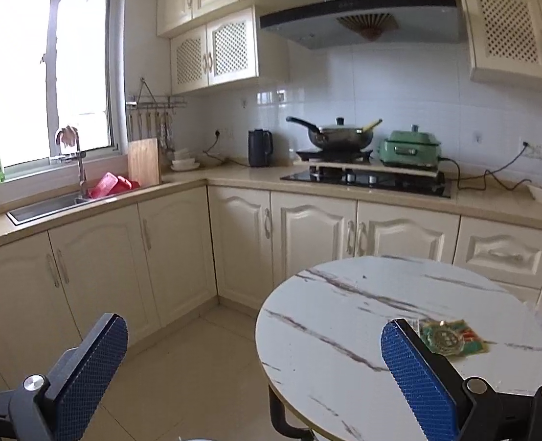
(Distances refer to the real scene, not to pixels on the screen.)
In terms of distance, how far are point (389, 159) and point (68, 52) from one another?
6.556ft

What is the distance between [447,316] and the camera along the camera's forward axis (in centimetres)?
39.6

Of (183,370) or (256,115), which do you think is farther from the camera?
(256,115)

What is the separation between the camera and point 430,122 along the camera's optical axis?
152.0 centimetres

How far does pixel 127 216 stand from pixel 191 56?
52.15 inches

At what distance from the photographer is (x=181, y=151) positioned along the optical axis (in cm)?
207.0

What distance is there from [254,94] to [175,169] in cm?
78.2

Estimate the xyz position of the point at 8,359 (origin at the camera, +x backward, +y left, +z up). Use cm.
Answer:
(-87.9, 110.5, -57.7)

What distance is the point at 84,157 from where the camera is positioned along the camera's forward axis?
159.7cm

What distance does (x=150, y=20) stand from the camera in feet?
6.05

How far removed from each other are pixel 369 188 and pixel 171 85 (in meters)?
1.65

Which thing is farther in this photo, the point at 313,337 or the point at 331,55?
the point at 331,55

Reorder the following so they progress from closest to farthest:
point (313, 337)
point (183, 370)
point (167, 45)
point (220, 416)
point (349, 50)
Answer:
1. point (313, 337)
2. point (220, 416)
3. point (183, 370)
4. point (349, 50)
5. point (167, 45)

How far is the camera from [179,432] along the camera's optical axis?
911 millimetres

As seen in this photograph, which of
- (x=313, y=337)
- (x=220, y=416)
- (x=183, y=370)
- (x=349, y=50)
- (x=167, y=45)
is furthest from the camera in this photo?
(x=167, y=45)

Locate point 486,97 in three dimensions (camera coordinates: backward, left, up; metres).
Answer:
(-1.297, -1.166, 0.670)

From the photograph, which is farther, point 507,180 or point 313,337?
point 507,180

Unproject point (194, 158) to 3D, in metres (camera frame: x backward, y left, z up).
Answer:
(-2.187, 0.541, 0.447)

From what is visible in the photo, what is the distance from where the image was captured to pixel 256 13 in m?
1.61

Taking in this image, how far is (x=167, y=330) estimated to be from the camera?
5.088 ft

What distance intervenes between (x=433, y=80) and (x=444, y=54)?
0.585 feet

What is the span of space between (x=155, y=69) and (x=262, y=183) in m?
1.27

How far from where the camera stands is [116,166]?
1.73 meters
